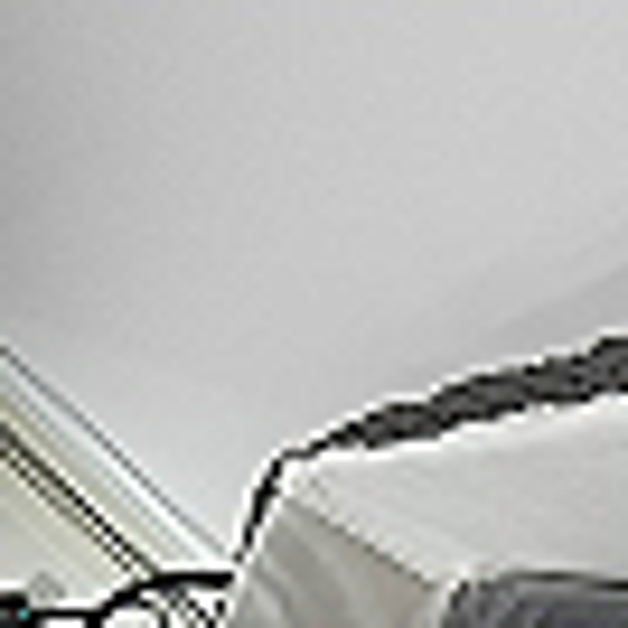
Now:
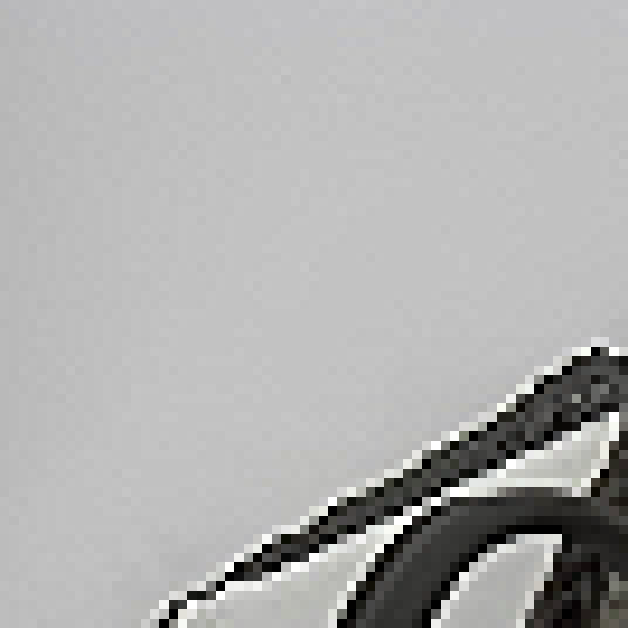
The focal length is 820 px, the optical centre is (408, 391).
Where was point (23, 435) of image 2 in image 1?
[297, 169]
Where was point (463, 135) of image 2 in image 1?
out of view
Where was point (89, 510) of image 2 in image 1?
[356, 249]
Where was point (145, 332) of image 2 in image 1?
[487, 37]
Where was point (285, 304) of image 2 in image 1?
out of view
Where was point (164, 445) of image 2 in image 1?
[472, 169]
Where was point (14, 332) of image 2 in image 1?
[314, 49]
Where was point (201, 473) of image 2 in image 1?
[511, 199]
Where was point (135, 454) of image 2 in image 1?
[433, 182]
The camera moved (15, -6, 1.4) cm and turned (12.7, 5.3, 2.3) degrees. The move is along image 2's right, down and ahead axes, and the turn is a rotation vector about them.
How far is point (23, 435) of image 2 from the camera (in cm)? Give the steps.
Same point in image 1: (297, 169)
Lens distortion: small
Corrected for the turn = (297, 169) rotated by (-12.7, -5.3, -2.3) degrees = (218, 360)
Disparity in x = 218 − 23 = 195 px
Pixels from centre = 218 − 408 = -190 px
Depth = (focal length × move right − pixels from centre × move ahead) / disparity = (820 × 15 − (-190) × 1.4) / 195 = (12300 − (-266)) / 195 = 12566 / 195 = 64.4 cm
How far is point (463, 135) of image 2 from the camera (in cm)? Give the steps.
Same point in image 1: out of view, so can't triangulate
Depth by eye ≈ 32.4 cm
